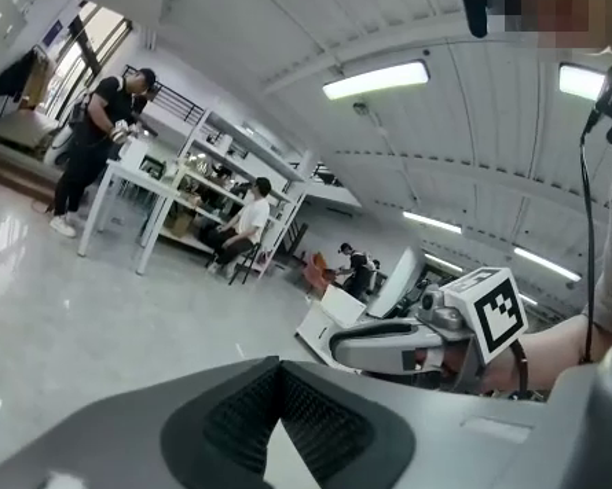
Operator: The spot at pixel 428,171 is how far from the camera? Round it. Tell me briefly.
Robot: Looks like 292 centimeters.
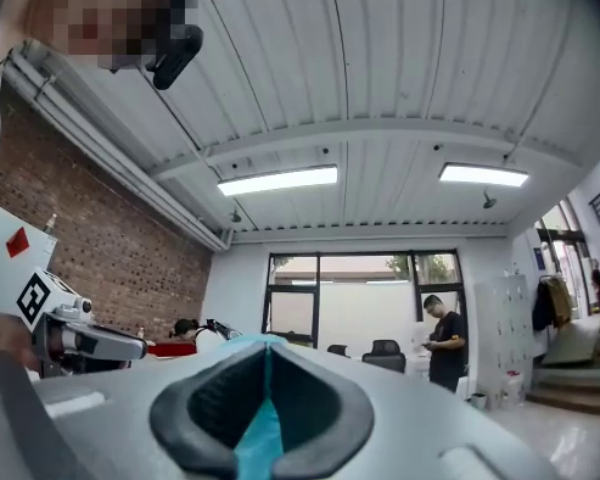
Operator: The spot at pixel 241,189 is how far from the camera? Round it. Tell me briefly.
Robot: Looks like 178 centimeters.
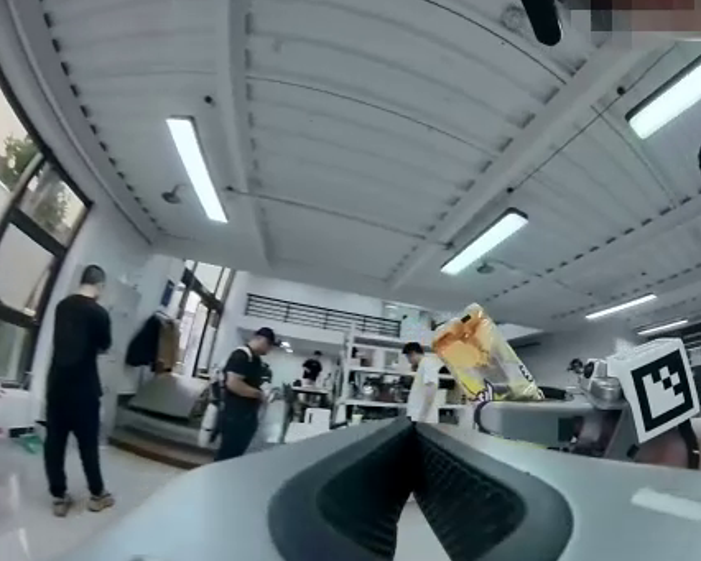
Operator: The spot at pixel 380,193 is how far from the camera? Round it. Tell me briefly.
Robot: Looks like 231 centimeters.
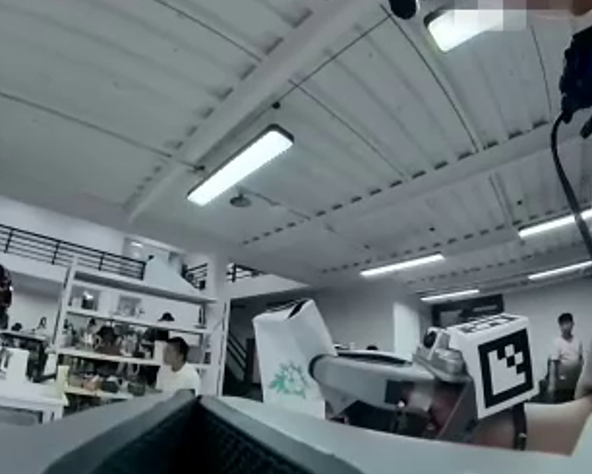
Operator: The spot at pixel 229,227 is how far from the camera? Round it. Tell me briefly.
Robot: Looks like 414 centimeters.
